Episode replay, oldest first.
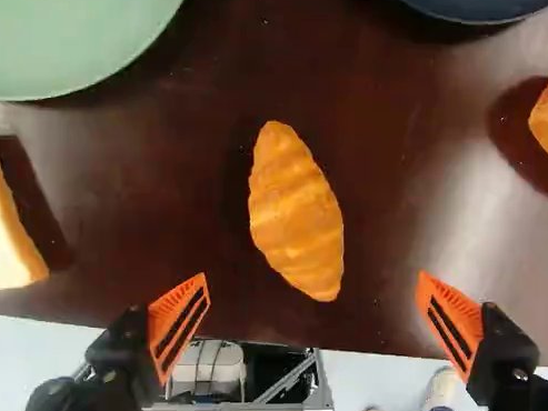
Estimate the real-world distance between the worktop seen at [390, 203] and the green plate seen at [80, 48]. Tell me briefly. I'd say 25.5 centimeters.
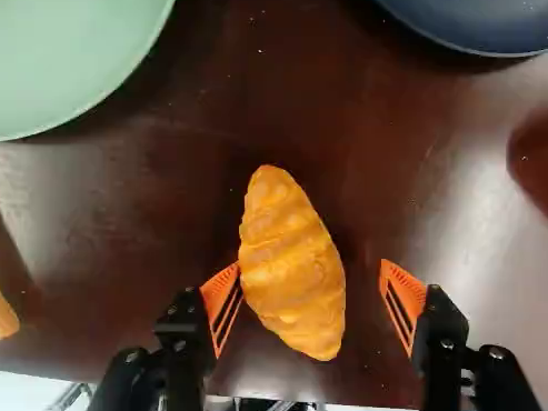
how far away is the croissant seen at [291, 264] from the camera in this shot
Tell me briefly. Around 15.4 centimeters.
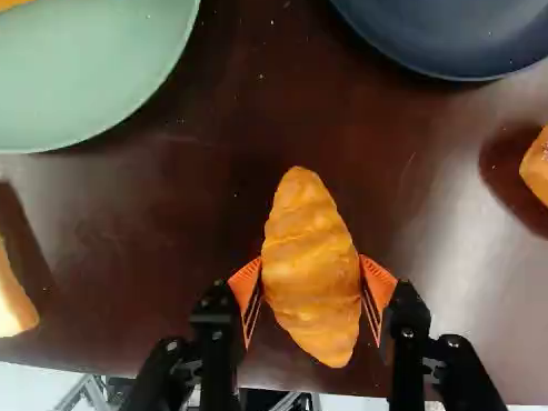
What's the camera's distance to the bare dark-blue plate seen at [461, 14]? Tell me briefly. 19.0 centimeters from the camera.
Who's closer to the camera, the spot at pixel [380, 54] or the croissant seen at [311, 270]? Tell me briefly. Should be the croissant seen at [311, 270].
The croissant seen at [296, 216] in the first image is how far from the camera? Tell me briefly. Depth: 17.9 centimeters.
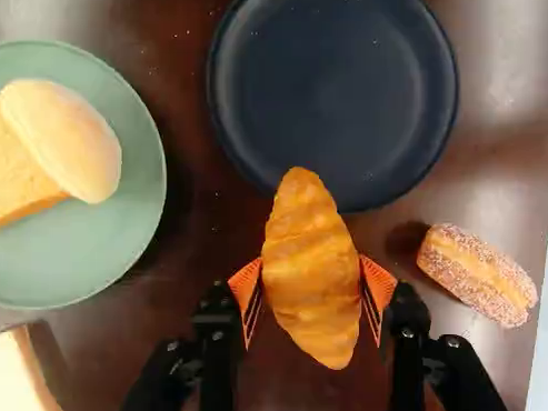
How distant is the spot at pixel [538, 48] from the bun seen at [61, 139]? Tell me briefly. About 49.4 centimeters apart.
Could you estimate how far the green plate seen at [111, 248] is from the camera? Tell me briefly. Depth: 28.9 centimeters.
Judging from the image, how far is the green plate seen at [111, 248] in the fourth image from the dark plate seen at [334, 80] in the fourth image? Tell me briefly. About 28.7 centimeters apart.
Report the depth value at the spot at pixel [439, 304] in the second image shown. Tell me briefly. Around 11.8 centimeters.
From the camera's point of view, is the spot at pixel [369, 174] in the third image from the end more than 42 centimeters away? no
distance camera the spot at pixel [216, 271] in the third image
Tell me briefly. Somewhere near 22.6 centimeters.
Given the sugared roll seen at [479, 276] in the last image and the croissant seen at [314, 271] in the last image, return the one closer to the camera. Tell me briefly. Going with the croissant.
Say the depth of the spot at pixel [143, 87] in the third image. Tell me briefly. Depth: 19.6 centimeters.
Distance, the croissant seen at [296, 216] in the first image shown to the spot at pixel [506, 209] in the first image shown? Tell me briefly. ~20.3 centimeters
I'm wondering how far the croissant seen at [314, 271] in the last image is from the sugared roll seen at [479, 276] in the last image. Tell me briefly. Roughly 18.5 centimeters in a straight line.
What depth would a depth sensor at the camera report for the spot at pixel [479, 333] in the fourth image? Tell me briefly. The depth is 27.4 centimeters.
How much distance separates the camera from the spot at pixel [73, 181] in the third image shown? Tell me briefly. Roughly 22.0 centimeters from the viewpoint.
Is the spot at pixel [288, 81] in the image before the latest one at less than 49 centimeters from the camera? yes
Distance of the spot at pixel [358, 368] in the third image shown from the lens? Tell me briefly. Around 23.5 centimeters.
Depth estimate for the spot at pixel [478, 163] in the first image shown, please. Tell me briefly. 21.2 centimeters.
